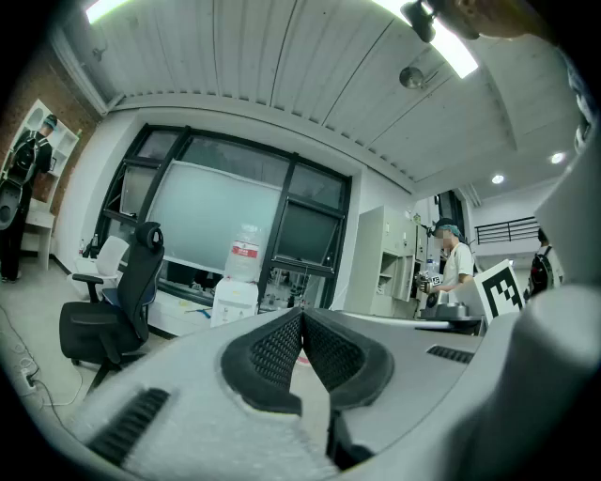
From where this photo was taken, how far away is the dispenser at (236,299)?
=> 91.8 cm
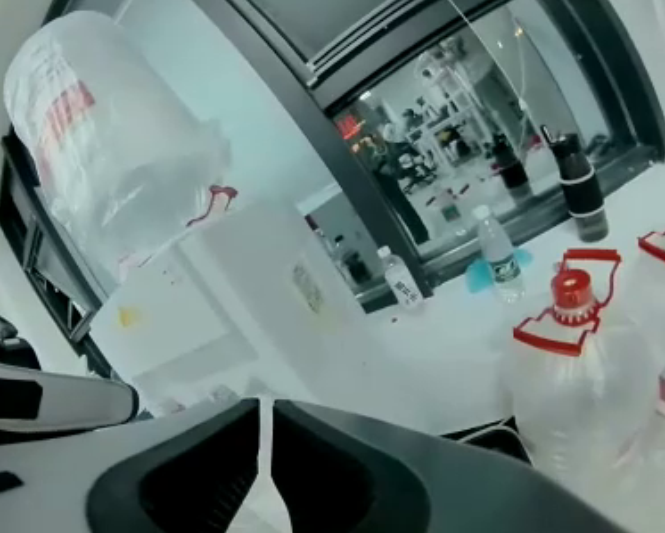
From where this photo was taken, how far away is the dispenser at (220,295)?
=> 22.2 cm
